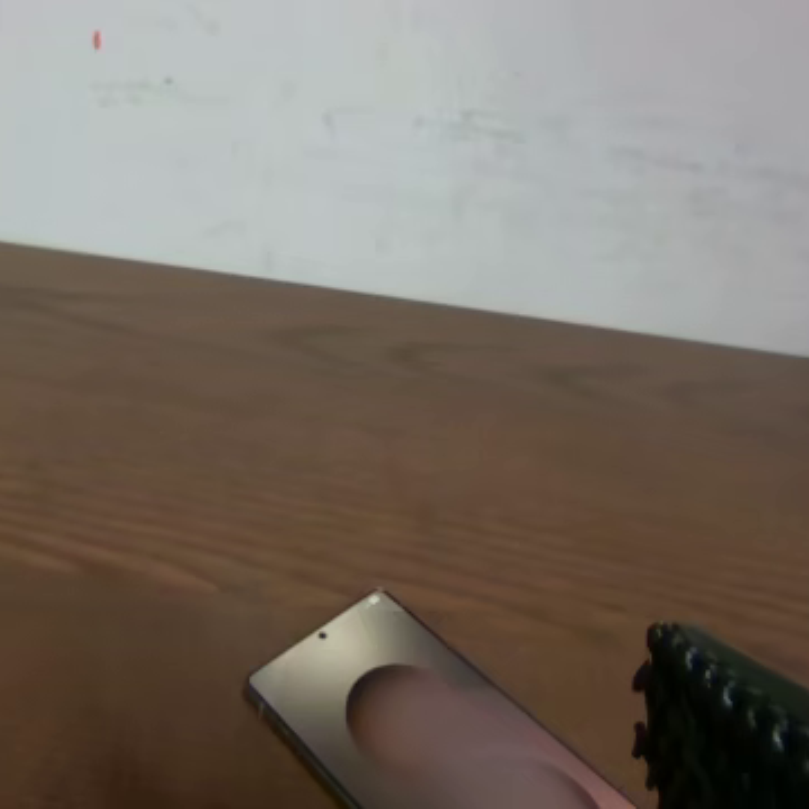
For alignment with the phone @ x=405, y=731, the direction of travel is right.
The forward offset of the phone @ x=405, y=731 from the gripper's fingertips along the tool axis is 112 mm.
